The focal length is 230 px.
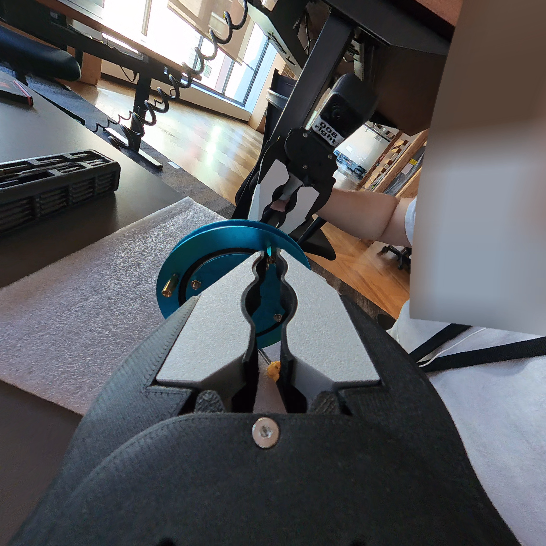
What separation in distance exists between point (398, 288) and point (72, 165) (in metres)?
3.185

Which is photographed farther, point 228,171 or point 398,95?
point 228,171

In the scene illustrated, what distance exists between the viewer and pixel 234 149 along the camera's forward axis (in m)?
3.822

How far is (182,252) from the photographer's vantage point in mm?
153

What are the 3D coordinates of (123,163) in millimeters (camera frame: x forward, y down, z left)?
(369, -177, 241)

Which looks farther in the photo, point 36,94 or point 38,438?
point 36,94

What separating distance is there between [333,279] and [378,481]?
2118 mm

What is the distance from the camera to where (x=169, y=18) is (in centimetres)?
334.8

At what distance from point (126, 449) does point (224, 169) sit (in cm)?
313.8

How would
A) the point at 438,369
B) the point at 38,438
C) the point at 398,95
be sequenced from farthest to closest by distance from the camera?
the point at 398,95 → the point at 438,369 → the point at 38,438

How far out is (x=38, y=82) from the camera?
193.9cm

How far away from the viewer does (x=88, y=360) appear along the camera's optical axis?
0.507ft

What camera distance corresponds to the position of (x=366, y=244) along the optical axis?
361.5cm

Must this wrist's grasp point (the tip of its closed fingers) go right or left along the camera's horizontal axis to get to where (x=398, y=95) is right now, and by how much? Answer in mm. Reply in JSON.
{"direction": "right", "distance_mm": 485}

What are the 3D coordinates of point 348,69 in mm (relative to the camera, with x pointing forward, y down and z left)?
(1010, -896, -333)

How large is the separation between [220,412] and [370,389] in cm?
4.0

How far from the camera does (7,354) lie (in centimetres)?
13.8

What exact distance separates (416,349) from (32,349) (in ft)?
1.194

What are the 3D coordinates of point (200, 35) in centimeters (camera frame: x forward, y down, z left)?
(379.3, -392.9, 119.8)

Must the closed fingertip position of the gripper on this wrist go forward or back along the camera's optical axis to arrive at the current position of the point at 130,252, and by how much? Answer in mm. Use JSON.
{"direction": "forward", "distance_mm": 87}

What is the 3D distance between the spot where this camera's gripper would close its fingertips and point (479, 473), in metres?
0.261

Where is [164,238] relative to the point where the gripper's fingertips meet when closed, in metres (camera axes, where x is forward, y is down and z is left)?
(0.128, -0.028, 0.133)

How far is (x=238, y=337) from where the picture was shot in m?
0.078

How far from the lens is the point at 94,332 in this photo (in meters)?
0.169

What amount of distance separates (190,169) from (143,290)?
2429mm

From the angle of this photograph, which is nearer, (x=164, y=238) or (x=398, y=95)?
(x=164, y=238)

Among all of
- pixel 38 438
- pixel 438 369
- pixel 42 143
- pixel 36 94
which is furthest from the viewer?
pixel 36 94
